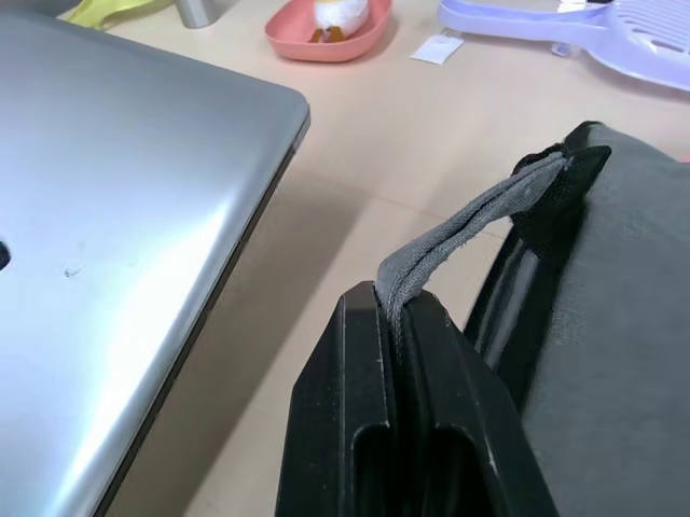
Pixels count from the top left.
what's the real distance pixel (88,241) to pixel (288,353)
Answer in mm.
~121 millimetres
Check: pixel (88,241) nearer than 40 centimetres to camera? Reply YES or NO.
YES
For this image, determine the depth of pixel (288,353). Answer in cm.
~24.7 centimetres
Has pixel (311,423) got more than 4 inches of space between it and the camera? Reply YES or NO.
NO
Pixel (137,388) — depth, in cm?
~15.6 centimetres
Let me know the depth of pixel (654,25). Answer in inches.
~14.8 inches
